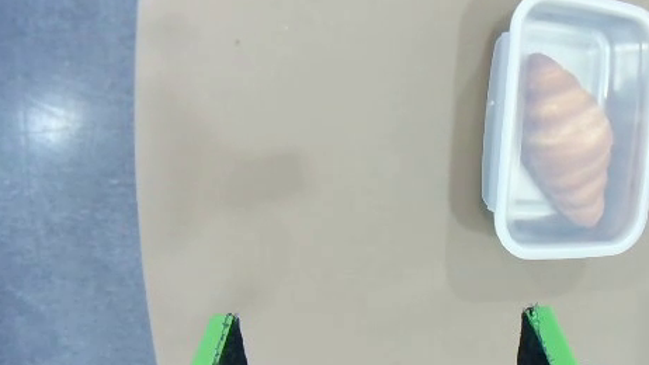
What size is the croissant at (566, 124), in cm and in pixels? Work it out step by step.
Real span ~ 12.6 cm
Edge pixels: (565, 219), (568, 71)
Span in pixels = sqrt((568 - 565)**2 + (219 - 71)**2) = 148 px
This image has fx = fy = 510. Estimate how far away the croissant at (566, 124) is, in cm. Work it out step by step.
Distance from the camera = focal length * real span / span in pixels = 510 * 12.6 / 148 = 43.4 cm
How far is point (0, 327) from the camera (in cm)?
115.5
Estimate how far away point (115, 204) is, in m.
1.182
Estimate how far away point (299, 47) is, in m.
0.358
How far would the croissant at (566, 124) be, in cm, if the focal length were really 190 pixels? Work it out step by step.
Distance from the camera = focal length * real span / span in pixels = 190 * 12.6 / 148 = 16.2 cm
